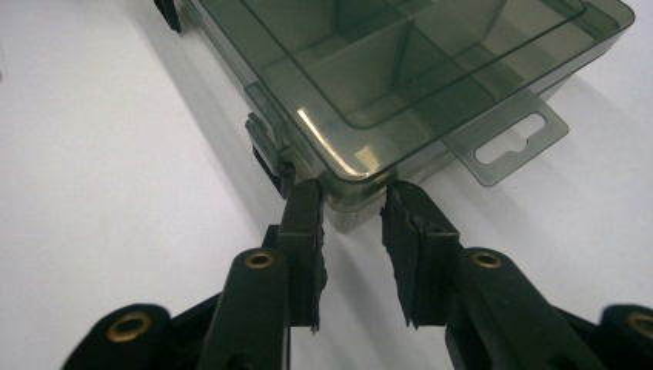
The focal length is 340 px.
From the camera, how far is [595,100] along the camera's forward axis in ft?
0.546

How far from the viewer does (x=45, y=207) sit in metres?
0.137

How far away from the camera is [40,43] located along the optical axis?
0.586 ft

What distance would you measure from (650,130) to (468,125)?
0.120m

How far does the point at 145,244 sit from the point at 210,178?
3.6 centimetres

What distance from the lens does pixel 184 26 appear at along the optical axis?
18.5 centimetres

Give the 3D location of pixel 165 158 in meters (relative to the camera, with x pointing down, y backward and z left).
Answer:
(-0.012, -0.149, 0.072)

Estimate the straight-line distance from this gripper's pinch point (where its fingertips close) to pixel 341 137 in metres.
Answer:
0.025

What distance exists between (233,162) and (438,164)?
0.283ft

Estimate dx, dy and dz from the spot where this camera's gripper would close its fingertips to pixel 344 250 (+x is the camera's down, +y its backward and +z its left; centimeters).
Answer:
(1.9, -2.0, 0.2)

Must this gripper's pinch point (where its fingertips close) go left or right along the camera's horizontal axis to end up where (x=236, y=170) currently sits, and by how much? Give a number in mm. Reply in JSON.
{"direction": "left", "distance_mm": 48}

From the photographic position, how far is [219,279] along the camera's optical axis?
12.6 cm

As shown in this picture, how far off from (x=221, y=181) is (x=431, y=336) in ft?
0.339

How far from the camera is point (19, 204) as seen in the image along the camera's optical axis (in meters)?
0.138

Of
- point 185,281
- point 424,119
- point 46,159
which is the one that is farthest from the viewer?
point 46,159

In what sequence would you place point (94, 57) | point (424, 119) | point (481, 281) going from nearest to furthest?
1. point (481, 281)
2. point (424, 119)
3. point (94, 57)

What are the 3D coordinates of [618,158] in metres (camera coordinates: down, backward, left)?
(-0.012, -0.153, -0.134)

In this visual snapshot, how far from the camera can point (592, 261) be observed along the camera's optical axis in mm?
133

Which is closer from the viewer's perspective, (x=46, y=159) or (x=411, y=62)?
(x=411, y=62)

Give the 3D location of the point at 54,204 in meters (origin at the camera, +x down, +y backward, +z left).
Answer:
(0.008, -0.138, 0.113)

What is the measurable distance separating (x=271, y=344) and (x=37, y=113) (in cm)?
18.0

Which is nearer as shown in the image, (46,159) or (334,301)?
(334,301)

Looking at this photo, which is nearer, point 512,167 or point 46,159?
point 512,167

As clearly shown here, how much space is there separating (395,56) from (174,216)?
104mm

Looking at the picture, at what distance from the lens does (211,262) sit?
12.9 centimetres

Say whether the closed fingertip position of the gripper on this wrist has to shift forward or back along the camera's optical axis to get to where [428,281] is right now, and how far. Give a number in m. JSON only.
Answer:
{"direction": "back", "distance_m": 0.040}

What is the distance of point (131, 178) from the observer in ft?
0.473
